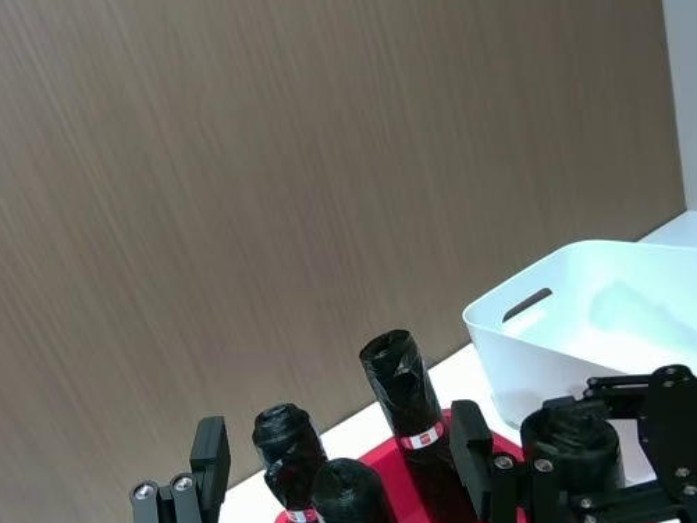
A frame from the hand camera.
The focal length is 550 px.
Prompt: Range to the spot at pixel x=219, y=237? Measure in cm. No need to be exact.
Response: 52 cm

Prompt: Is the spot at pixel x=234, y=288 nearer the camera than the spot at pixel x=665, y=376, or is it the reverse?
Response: the spot at pixel x=665, y=376

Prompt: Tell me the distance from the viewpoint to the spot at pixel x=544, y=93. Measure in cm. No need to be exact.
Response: 70 cm

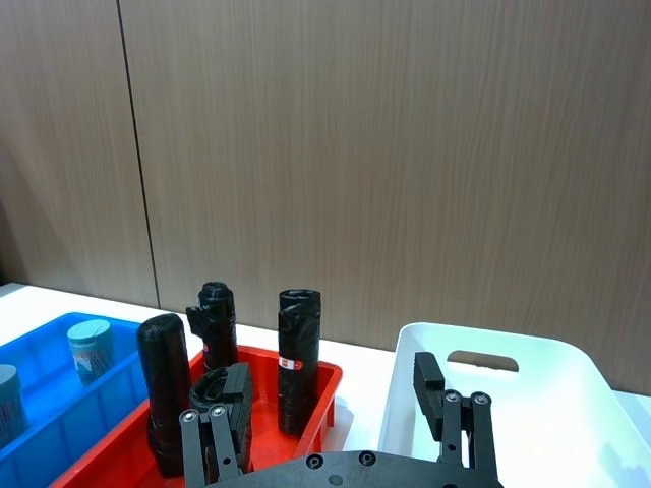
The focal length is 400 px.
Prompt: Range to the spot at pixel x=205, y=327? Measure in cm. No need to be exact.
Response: 44 cm

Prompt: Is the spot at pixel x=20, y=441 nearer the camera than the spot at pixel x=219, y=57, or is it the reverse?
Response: the spot at pixel x=20, y=441

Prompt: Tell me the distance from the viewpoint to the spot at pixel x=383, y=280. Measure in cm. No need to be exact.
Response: 59 cm

